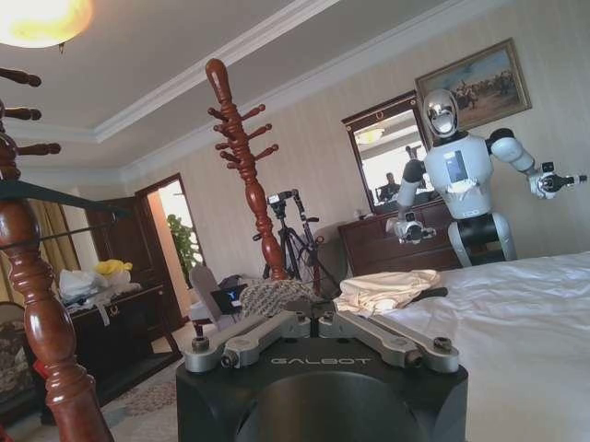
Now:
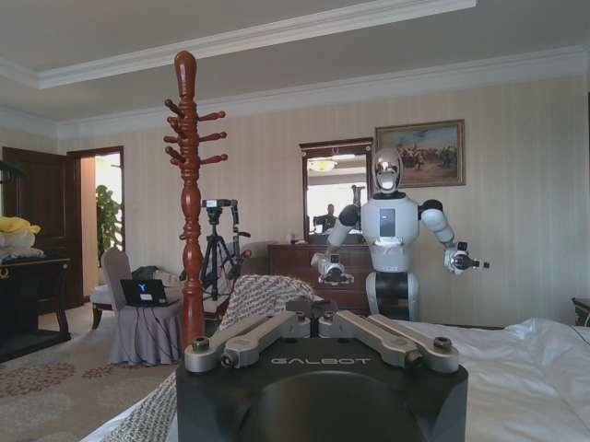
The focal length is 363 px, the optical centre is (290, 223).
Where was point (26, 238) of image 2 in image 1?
[123, 275]
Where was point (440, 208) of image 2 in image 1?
[510, 135]
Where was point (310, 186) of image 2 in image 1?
[363, 160]
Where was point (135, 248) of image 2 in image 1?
[214, 263]
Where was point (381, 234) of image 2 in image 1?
[452, 180]
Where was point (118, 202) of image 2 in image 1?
[189, 225]
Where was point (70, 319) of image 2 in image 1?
[177, 339]
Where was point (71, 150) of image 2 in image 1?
[137, 190]
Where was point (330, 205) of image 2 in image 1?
[388, 174]
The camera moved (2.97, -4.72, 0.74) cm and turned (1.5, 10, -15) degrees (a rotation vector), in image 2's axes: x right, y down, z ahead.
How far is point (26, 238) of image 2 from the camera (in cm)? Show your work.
Match in image 1: (123, 275)
Lens distortion: small
Corrected for the turn = (123, 275) rotated by (-1.5, -10, 15) degrees = (28, 232)
Parallax in y = 232 - 238 = -6 px, too small to triangulate
Estimated depth ≈ 316.8 cm
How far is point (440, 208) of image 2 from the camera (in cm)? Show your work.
Match in image 1: (510, 135)
Lens distortion: small
Corrected for the turn = (510, 135) rotated by (-1.5, -10, 15) degrees = (443, 199)
Parallax in y = 199 - 208 = -9 px, too small to triangulate
Estimated depth ≈ 175.3 cm
